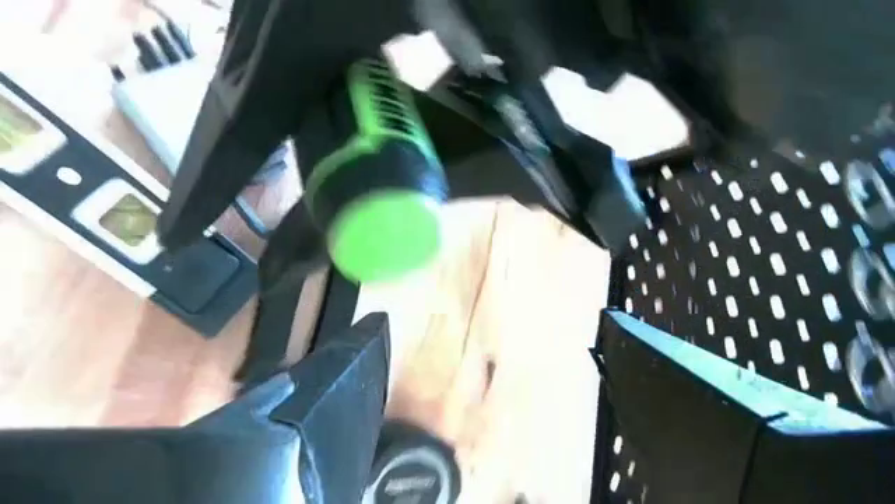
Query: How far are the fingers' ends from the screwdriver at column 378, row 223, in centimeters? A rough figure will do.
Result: Around 4 centimeters, I'd say.
